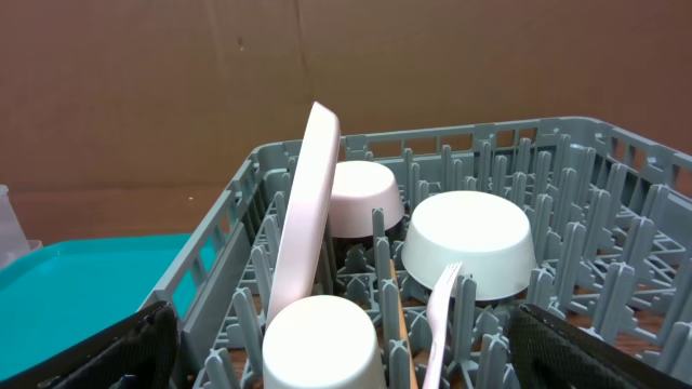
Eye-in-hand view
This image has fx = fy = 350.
Looking at this frame, should the TCP go left to align with the cup? Format: JSON
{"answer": true}
Before grasping the wooden stick, should you move the gripper right? Format: JSON
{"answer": true}
What's the distance to the wooden stick from the camera position, in inches? Format: JSON
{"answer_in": 10.5}
How far above or below the gripper's pointing line does the wooden stick sit in the in-hand camera, in inches? Format: JSON Count up as positive.
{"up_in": -5.3}
How much distance separates the camera from the cup, in inches? Format: JSON
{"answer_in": 6.5}
